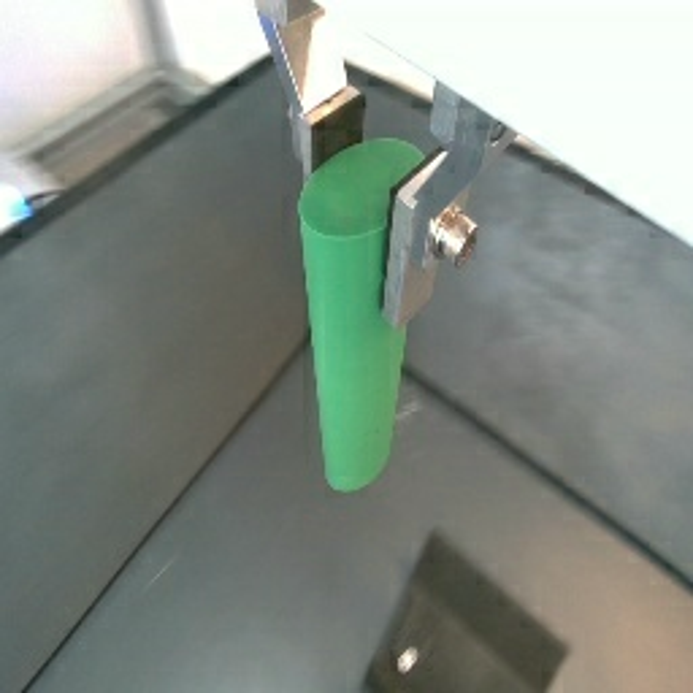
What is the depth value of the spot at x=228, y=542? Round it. 0.39 m
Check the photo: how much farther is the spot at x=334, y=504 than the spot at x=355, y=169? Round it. 0.27 m
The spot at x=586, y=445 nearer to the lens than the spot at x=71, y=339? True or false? False
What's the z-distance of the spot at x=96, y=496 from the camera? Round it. 0.36 m
